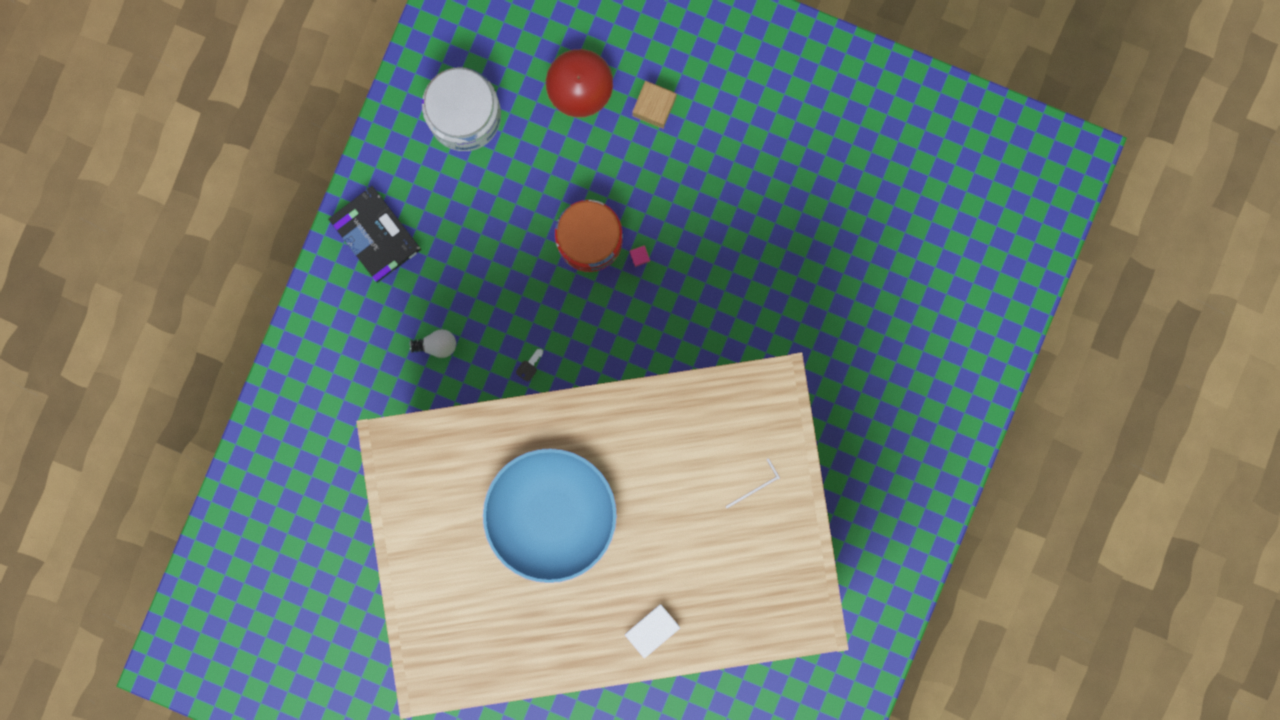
Compared to the bowl at x=549, y=516, how much farther from the lens is the jar at x=461, y=109? Answer in m. Answer in JSON. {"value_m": 0.5}
camera to the box at x=374, y=234 distance pls
Answer in m. Answer in JSON. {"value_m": 3.1}
quick q: pixel x=788, y=385 under 5 m from the cam? Answer in JSON. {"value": true}
How far does pixel x=638, y=102 lie from the point of view of this shot? Answer in m. Answer in JSON. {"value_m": 3.1}
So how far away from us is pixel x=487, y=99 in this picture? Answer in m. Answer in JSON. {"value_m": 3.0}
which is deeper pixel x=431, y=113 or pixel x=550, y=645
Answer in JSON. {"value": "pixel x=431, y=113"}
How far does the camera sit from pixel x=814, y=575? Answer in m. Answer in JSON. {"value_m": 2.5}
the camera and pixel x=484, y=699 more than 1 m apart? Answer in JSON. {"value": true}
